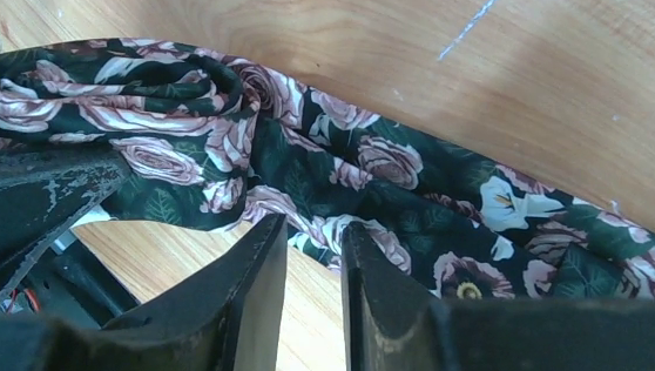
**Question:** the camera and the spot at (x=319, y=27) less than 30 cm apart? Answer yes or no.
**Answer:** Yes

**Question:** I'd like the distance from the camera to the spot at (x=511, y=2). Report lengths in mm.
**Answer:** 109 mm

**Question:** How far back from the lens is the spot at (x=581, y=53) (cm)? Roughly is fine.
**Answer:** 11 cm

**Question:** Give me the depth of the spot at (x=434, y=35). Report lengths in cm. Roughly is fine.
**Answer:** 12 cm

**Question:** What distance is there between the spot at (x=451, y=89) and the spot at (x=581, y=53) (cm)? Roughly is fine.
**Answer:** 3 cm

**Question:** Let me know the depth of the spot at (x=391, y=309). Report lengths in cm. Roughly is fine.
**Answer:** 8 cm

